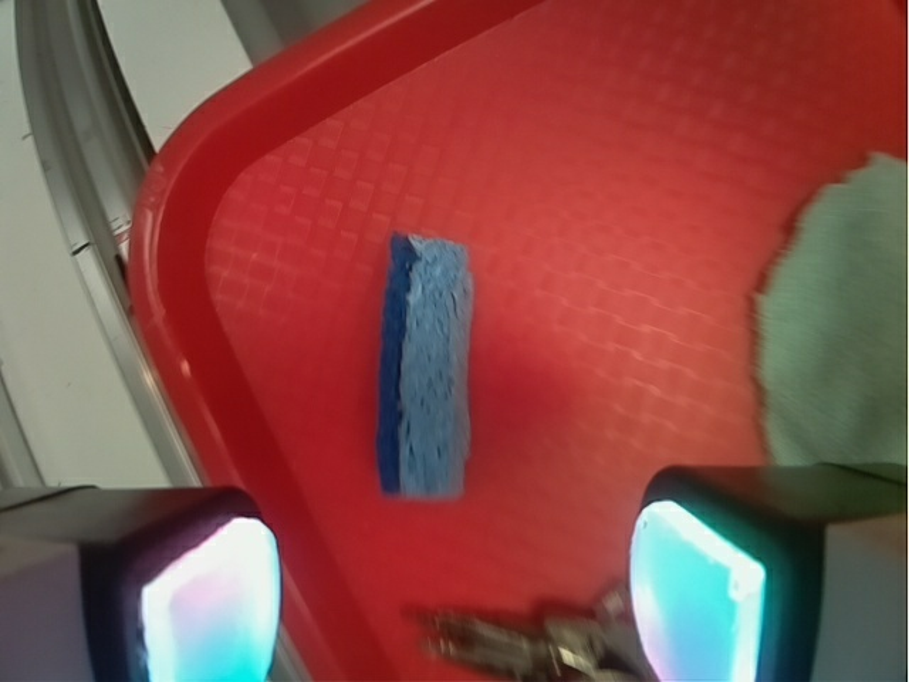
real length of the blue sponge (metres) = 0.07
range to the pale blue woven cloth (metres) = 0.12
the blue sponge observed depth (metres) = 0.12
